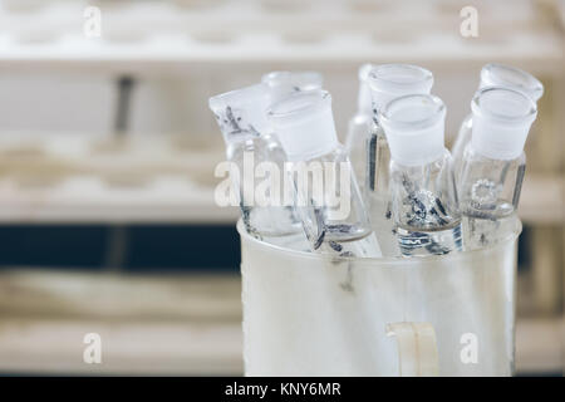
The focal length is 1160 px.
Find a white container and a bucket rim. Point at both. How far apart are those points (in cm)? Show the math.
White container: at (378, 313), depth ≈ 46.2 cm
Bucket rim: at (382, 260), depth ≈ 45.4 cm
Difference across the image ≈ 2.1 cm
Depth difference = 46.2 − 45.4 = 0.8 cm
Straight-line distance = √(difference across the image² + depth difference²) = √(2.1² + 0.8²) = 2.2 cm
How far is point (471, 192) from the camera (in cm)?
48.3
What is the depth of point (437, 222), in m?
0.472
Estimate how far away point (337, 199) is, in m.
0.478
